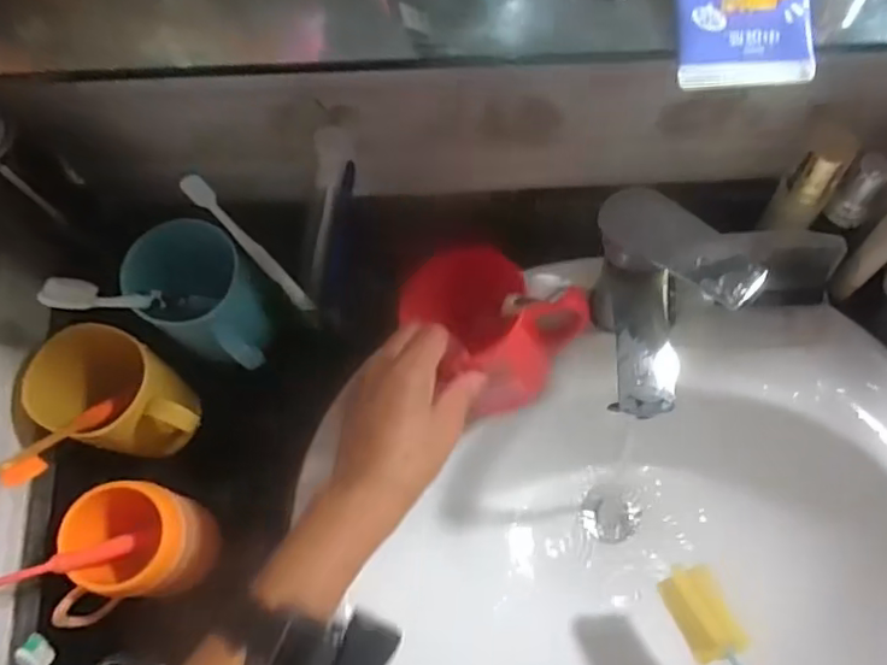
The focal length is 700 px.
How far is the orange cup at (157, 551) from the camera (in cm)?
50.7
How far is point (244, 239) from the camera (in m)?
0.506
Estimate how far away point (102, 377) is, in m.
0.488
